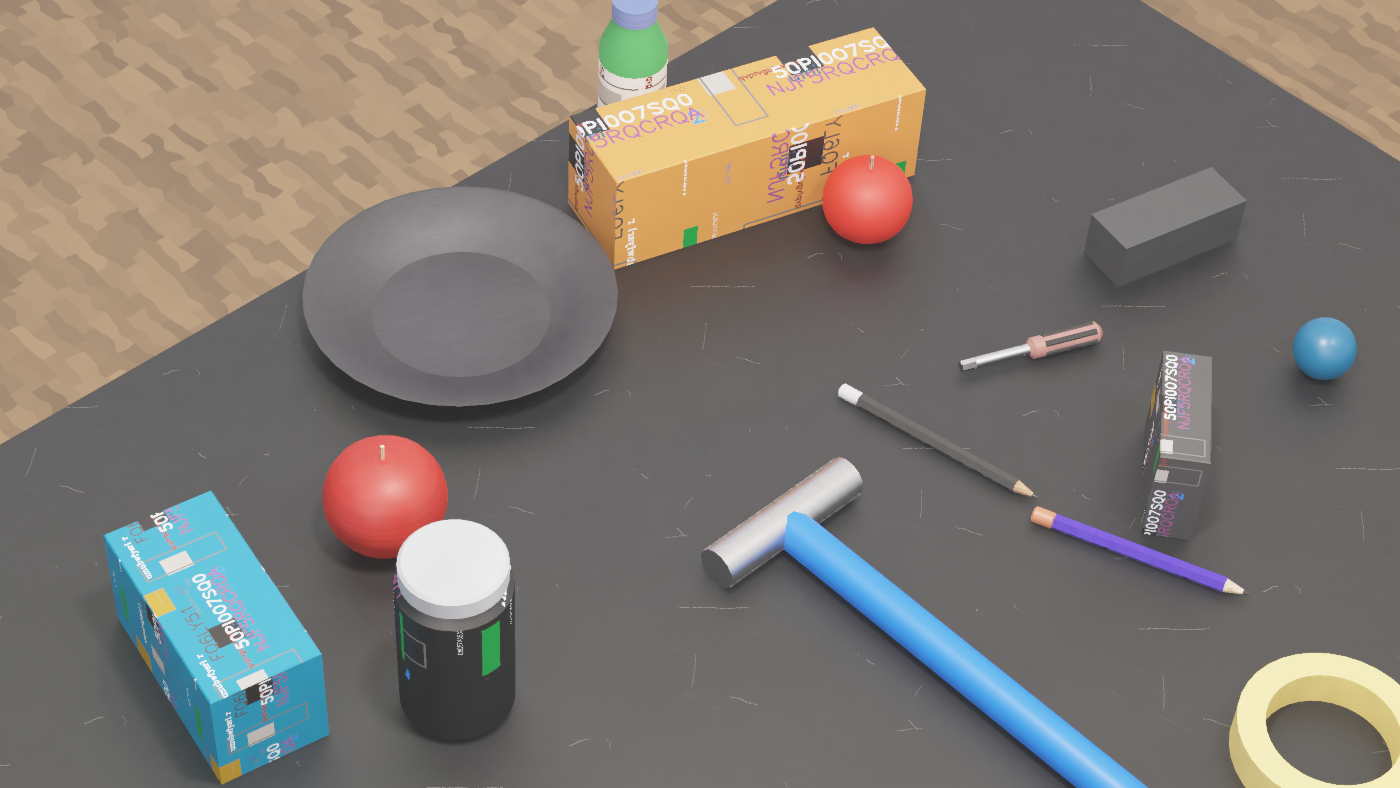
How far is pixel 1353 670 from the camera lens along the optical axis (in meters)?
1.525

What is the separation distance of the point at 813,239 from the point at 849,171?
0.057 metres

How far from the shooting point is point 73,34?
317.5 cm

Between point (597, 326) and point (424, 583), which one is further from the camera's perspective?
point (597, 326)

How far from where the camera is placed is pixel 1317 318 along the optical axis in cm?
170.8

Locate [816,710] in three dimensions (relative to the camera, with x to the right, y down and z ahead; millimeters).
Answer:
(66, 179, 1519)

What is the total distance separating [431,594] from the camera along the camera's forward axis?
4.619 feet

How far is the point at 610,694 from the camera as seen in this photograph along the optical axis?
152.0 centimetres

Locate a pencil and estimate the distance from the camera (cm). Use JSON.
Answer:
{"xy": [1135, 551], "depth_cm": 160.0}

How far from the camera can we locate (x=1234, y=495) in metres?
1.646

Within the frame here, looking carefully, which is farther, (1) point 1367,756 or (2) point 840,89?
(2) point 840,89

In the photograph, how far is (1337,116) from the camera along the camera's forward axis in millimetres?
3176

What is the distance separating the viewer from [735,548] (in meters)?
1.565

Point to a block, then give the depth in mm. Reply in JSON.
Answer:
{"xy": [1164, 226], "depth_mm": 1761}

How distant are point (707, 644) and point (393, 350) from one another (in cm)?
30.0

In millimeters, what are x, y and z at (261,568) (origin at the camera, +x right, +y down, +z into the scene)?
(-242, 96, 1477)

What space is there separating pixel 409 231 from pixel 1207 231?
528 millimetres

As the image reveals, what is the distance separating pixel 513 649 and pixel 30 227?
1.636m

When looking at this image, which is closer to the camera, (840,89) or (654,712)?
(654,712)
